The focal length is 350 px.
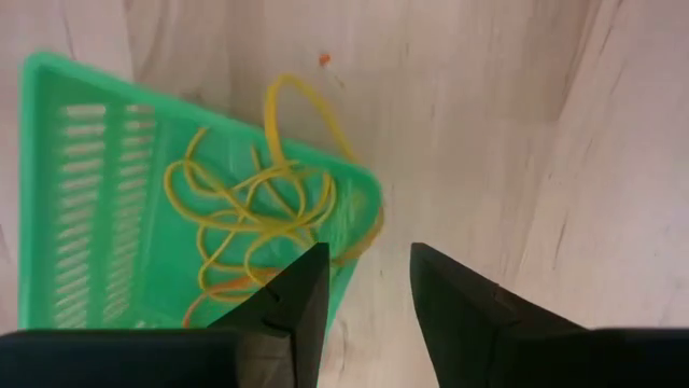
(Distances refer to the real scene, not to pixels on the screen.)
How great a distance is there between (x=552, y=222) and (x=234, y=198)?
5.70 inches

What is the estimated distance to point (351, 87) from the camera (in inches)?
5.81

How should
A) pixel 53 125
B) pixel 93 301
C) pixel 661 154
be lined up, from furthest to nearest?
pixel 93 301, pixel 661 154, pixel 53 125

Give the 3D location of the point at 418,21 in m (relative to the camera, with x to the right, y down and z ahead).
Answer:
(0.030, -0.069, 0.136)

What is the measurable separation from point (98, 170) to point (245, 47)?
78 millimetres

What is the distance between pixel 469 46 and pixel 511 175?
56 millimetres

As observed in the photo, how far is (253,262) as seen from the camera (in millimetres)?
177

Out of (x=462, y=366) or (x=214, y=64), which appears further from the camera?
(x=214, y=64)

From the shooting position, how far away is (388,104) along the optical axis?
14.8 cm

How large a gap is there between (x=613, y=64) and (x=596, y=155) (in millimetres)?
35

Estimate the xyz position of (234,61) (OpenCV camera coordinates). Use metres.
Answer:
(-0.047, -0.059, 0.151)

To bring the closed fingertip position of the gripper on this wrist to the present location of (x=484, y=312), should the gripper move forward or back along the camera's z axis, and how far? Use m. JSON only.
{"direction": "back", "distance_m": 0.044}

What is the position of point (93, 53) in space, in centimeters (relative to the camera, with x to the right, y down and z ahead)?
(-11.4, -6.6, 15.9)

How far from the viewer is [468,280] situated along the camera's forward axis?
0.261ft

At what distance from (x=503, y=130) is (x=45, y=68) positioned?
161mm

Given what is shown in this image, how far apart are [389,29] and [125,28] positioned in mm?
115

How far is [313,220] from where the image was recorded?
0.538 ft

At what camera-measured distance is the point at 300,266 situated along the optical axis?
0.086 meters

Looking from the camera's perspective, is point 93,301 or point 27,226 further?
point 93,301

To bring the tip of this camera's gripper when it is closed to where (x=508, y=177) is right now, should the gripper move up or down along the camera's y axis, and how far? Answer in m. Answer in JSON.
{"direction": "up", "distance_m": 0.027}

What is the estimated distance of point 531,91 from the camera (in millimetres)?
138

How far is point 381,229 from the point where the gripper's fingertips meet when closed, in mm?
53

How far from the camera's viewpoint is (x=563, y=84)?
0.136 metres

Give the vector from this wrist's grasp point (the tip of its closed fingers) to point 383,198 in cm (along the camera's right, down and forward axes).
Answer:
(0.9, -1.8, 5.2)

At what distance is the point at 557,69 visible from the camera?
5.31 inches

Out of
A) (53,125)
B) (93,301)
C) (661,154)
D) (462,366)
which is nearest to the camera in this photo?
(462,366)

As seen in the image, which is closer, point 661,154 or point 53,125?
point 53,125
